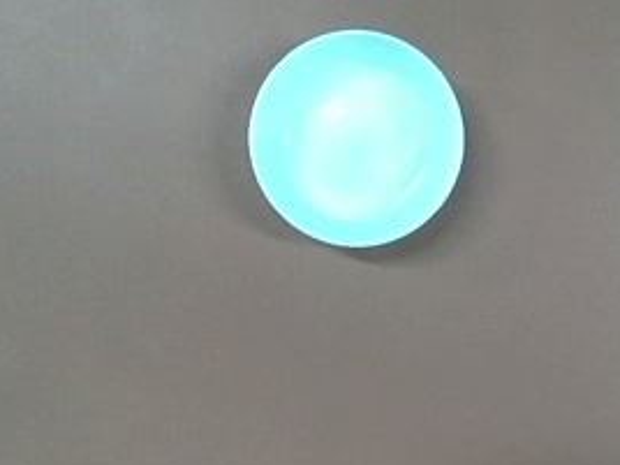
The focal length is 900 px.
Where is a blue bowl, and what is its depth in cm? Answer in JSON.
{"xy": [357, 139], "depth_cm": 53.2}
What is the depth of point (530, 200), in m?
0.55
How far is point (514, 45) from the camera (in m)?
0.54
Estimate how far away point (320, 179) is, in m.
0.53
